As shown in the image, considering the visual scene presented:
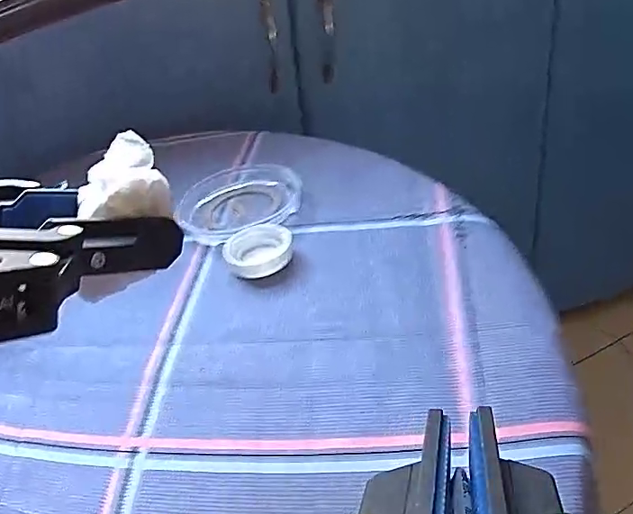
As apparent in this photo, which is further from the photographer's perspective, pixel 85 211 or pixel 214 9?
pixel 214 9

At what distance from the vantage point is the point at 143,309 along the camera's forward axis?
318 mm

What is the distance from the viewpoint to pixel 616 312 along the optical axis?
103.8 centimetres

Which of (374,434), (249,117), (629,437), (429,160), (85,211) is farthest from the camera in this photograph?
(629,437)

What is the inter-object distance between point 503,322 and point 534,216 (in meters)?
0.659

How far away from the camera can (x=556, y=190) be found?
0.840m

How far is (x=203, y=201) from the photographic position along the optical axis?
1.329 feet

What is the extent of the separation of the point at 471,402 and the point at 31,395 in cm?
23.6

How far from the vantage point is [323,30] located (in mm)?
583

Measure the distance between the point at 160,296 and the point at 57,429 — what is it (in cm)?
10.4

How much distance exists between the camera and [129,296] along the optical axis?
1.084 feet

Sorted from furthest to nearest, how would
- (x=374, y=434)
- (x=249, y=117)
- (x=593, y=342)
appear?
(x=593, y=342) > (x=249, y=117) > (x=374, y=434)

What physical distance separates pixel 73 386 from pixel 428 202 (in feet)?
0.817

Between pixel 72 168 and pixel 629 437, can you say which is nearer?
pixel 72 168

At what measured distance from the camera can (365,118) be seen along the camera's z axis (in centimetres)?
66.2

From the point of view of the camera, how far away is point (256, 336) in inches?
11.24

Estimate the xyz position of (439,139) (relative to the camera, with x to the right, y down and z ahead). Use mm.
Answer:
(161, -158, 716)

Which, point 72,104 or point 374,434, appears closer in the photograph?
point 374,434

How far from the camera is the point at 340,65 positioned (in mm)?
612

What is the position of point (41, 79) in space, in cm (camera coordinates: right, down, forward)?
(-29.5, -18.0, 50.4)

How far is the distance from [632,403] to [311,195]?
0.797 metres

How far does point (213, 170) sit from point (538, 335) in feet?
0.966

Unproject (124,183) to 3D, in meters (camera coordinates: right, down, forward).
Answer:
(-0.066, -0.025, 0.178)
